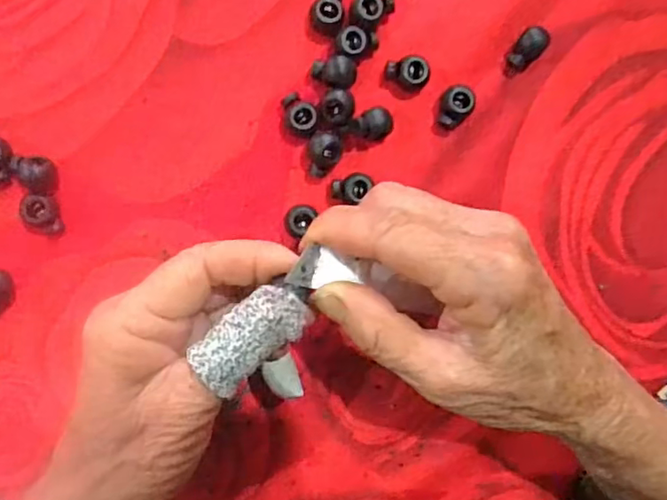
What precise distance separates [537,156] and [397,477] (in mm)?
162

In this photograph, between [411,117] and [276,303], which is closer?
[276,303]

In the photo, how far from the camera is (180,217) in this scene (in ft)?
0.862

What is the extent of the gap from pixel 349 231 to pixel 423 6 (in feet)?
0.418

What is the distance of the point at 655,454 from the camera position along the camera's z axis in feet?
0.725

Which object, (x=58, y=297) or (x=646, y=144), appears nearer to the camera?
(x=58, y=297)

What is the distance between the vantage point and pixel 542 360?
7.93 inches

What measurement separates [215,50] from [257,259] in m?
0.105

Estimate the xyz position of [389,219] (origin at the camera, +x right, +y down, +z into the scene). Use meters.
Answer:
(0.019, -0.011, 0.207)

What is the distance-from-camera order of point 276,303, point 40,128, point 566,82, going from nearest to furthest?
point 276,303 < point 40,128 < point 566,82

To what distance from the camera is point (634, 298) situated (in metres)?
0.289

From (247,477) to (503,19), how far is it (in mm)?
240

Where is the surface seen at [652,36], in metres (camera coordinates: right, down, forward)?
(0.151, -0.101, 0.289)

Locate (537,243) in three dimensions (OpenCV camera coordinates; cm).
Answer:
(9.5, -0.3, 28.2)

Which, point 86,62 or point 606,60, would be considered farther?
point 606,60

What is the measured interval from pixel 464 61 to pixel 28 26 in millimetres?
194

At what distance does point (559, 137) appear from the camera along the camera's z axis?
0.283 meters

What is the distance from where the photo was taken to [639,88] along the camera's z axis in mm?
290

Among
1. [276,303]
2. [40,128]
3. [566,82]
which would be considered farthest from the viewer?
[566,82]

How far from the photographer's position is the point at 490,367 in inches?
7.96

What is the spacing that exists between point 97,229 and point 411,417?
6.51 inches

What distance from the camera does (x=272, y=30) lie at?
0.854ft

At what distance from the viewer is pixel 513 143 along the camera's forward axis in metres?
0.280
